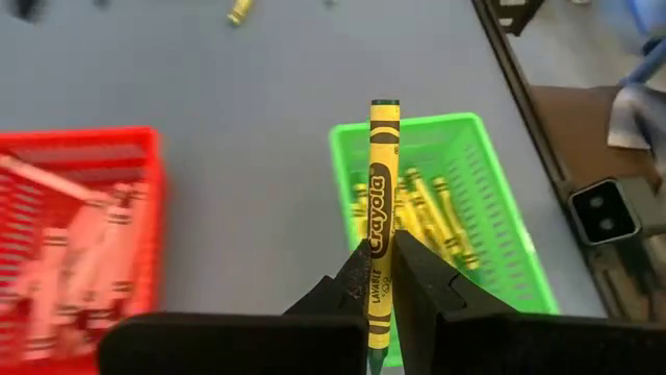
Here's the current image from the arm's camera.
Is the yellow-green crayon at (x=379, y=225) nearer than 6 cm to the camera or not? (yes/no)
no
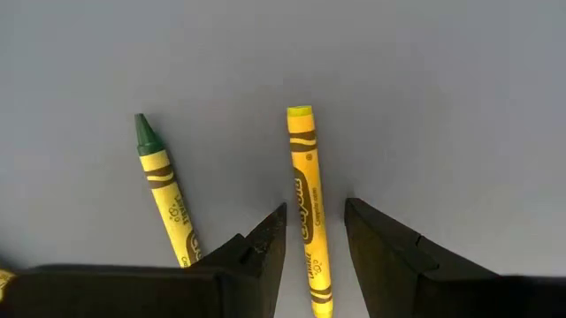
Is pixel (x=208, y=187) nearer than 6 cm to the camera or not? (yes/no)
no
